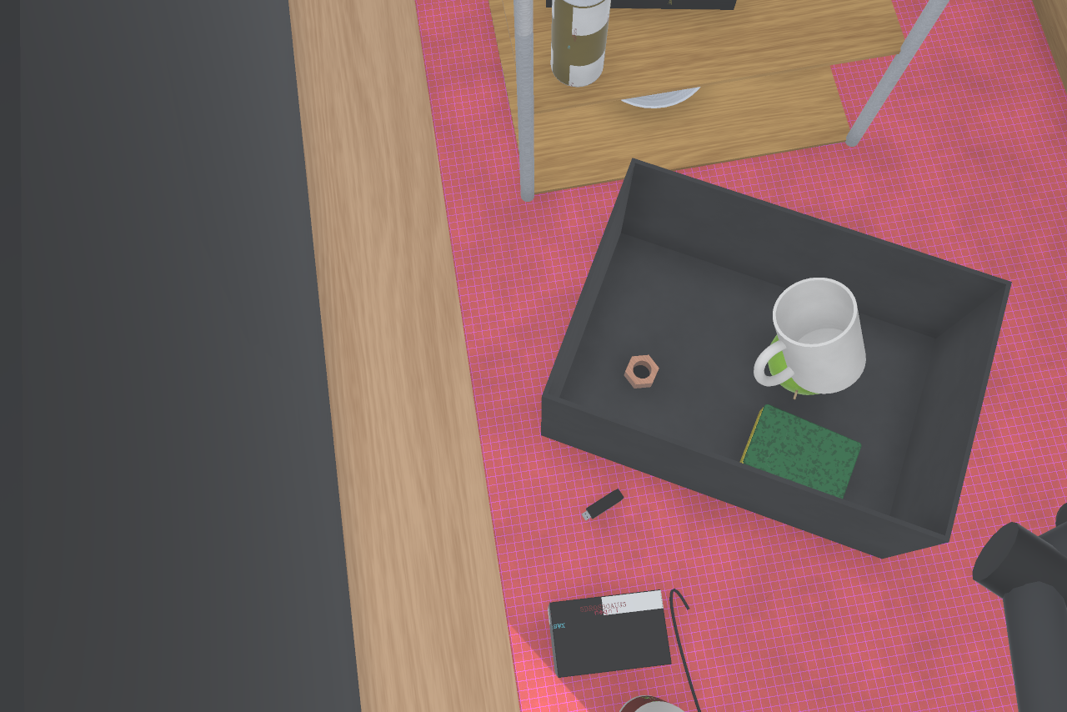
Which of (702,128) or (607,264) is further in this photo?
(702,128)

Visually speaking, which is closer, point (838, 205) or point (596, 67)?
point (596, 67)

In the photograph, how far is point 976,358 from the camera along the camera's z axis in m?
0.913

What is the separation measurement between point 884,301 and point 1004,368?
0.539 ft

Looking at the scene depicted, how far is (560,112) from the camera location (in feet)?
3.759

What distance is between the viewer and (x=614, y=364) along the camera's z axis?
1056 millimetres

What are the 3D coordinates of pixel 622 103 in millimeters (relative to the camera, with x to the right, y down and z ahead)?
(107, -304, 1149)

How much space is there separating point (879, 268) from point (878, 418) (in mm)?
174

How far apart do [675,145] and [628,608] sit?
0.566m

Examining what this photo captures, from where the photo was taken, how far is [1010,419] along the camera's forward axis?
1.040 metres

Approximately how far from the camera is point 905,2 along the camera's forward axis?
119.5cm

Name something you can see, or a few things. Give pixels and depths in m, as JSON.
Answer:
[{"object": "plug", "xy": [603, 504], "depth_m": 1.006}, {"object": "box", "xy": [608, 634], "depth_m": 0.822}]

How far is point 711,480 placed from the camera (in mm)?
944

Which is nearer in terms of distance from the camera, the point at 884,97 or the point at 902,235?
the point at 884,97

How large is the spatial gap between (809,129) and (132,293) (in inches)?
30.54

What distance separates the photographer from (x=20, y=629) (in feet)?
1.864

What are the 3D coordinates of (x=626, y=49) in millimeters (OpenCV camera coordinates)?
(94, -310, 966)

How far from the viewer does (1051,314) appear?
3.526 ft
